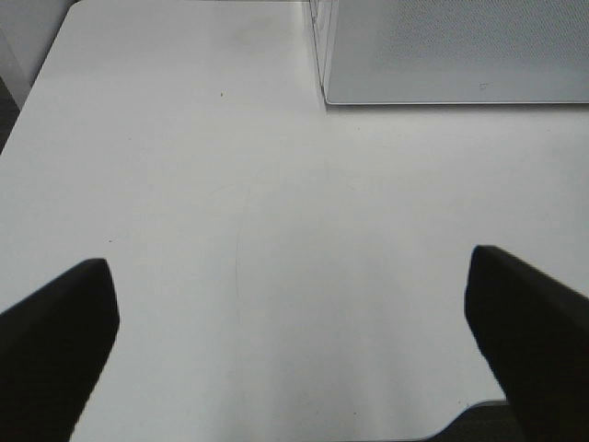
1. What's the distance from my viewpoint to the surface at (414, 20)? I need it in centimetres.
Around 45.0 cm.
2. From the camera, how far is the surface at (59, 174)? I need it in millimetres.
It's about 466 mm away.
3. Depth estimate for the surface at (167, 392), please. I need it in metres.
About 0.335 m.
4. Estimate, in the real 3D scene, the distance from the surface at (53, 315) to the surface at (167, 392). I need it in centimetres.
27.3 cm or so.
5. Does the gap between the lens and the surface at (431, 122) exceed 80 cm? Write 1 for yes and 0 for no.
0
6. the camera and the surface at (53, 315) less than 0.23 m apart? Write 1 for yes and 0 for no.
1
